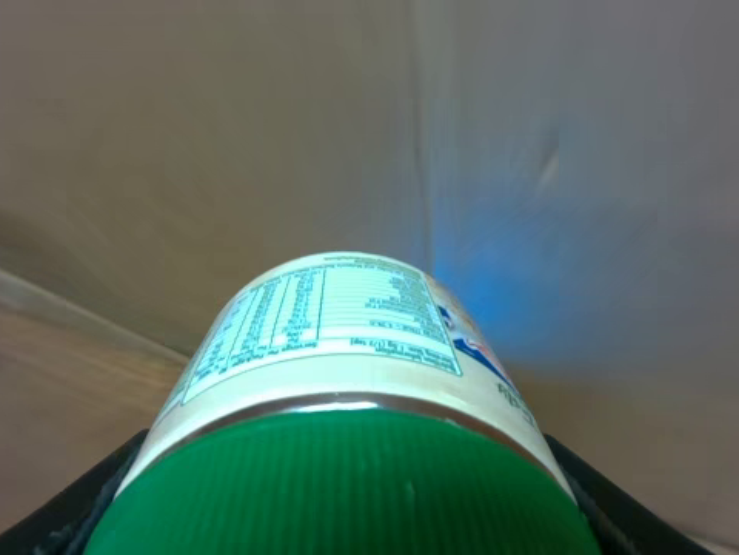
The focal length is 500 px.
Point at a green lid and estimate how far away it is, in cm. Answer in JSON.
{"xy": [377, 480], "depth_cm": 5.2}
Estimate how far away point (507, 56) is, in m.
0.145
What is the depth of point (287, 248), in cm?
27.5
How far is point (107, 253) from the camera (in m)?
0.404
